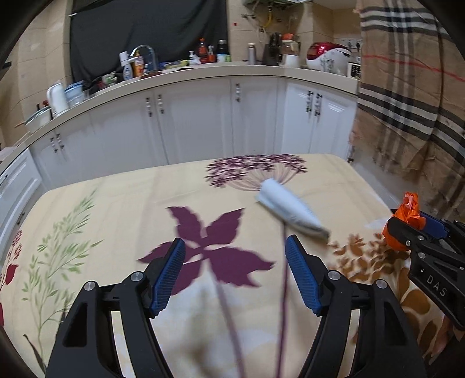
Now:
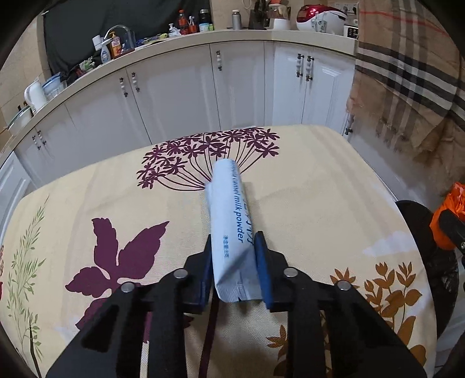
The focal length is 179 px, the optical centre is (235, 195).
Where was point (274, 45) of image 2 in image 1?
[286, 81]
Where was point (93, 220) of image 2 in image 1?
[169, 208]
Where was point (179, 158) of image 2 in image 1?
[239, 170]
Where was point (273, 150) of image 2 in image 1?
[303, 169]
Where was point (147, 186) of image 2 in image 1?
[219, 186]
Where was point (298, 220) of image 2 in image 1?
[324, 208]
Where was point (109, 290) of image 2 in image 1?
[199, 255]
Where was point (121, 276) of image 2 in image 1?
[210, 244]
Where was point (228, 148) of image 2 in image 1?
[274, 166]
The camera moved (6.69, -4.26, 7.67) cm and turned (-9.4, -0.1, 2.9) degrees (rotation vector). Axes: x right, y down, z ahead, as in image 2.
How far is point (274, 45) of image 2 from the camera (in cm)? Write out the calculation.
Same point in image 1: (286, 81)
Lens distortion: too large to triangulate
Estimated depth ~ 69.2 cm
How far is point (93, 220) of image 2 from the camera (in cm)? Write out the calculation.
Same point in image 1: (169, 208)
Lens distortion: too large to triangulate
Estimated depth ~ 14.8 cm
